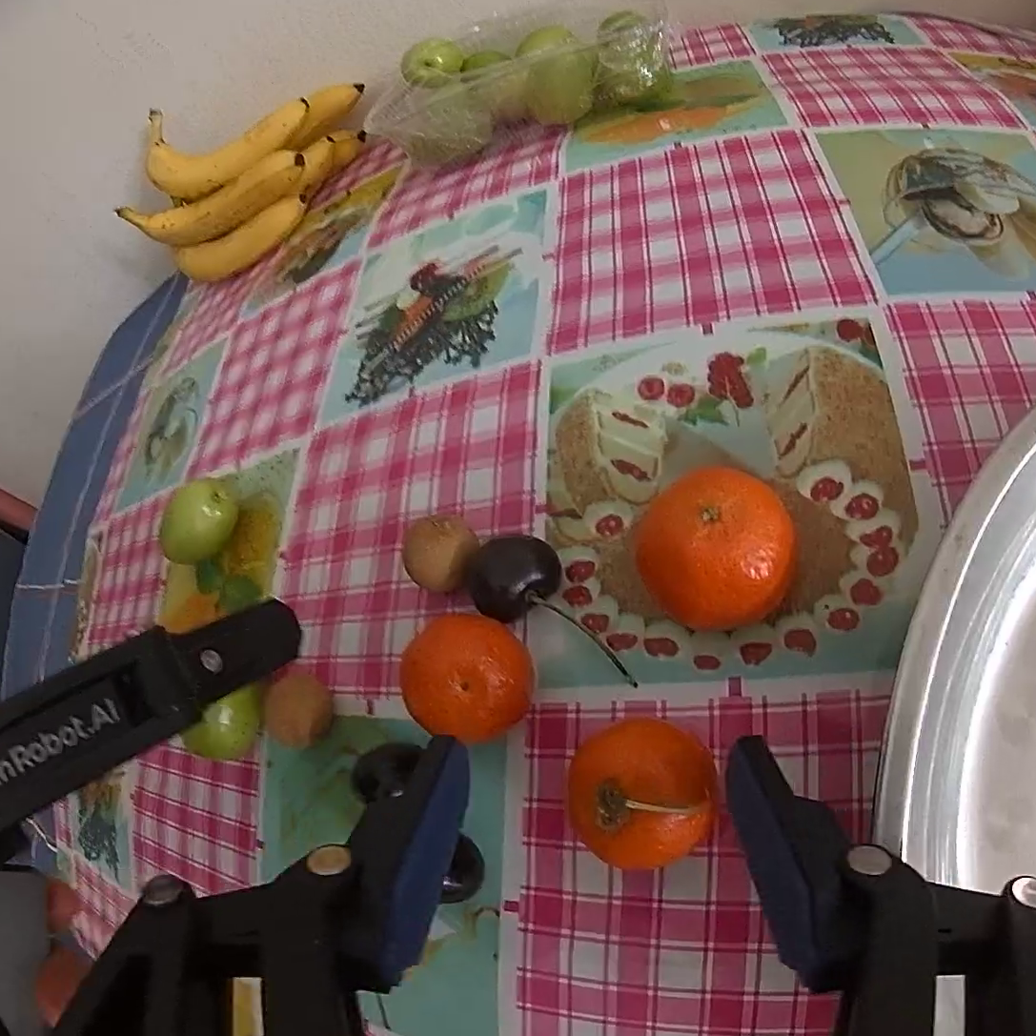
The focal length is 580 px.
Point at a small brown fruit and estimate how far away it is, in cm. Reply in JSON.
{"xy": [438, 543], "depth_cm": 17.0}
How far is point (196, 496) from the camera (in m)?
0.220
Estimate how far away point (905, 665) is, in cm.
10.5
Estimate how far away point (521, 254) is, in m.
0.226
